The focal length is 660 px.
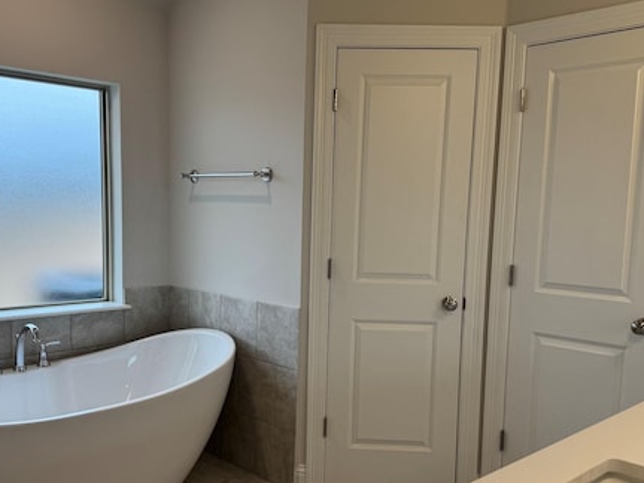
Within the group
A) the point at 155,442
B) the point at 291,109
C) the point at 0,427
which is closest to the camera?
the point at 0,427

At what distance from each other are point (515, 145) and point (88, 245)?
7.15ft

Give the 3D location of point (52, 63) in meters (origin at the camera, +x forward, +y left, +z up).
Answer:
(3.17, 1.29, 0.85)

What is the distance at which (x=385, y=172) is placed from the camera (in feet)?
9.55

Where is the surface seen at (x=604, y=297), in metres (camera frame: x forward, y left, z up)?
(2.62, -1.09, -0.22)

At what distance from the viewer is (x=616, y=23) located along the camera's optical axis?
101 inches

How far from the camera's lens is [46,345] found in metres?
3.09

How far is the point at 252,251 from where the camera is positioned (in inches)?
126

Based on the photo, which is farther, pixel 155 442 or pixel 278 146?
pixel 278 146

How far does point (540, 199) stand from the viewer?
277cm

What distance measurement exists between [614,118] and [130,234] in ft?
7.74

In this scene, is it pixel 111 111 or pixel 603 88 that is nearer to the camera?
pixel 603 88

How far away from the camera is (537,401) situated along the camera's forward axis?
2.80 metres

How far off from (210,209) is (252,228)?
35 cm

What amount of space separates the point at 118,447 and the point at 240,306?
3.42 ft

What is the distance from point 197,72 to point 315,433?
6.30ft

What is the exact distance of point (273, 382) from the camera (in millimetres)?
3095

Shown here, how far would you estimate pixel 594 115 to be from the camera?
264cm

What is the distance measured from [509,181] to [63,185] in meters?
2.17

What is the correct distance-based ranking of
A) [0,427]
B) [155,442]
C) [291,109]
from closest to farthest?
[0,427] < [155,442] < [291,109]

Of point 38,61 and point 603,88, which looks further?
point 38,61

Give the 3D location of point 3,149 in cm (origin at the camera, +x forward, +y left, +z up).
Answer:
(310, 151, 43)

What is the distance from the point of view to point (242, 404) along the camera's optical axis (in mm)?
3268
